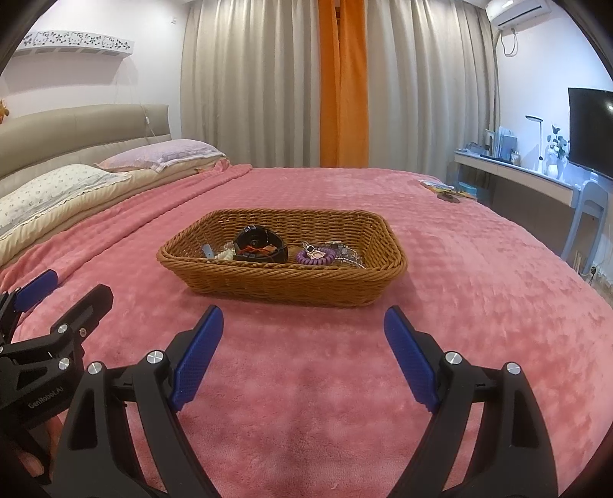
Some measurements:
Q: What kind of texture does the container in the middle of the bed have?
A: It has a woven, wicker-like texture.
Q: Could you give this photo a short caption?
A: A gripper's blue-padded fingers reach over a pink bedspread toward a basket of small items.
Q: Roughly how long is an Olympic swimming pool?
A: 50 metres
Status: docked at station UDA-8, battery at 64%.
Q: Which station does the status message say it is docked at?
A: It is docked at station UDA-8.
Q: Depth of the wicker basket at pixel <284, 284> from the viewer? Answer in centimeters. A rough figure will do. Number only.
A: 23
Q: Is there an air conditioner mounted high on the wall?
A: Yes, there is one near the top right corner.
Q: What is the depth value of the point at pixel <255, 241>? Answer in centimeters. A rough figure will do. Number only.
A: 32
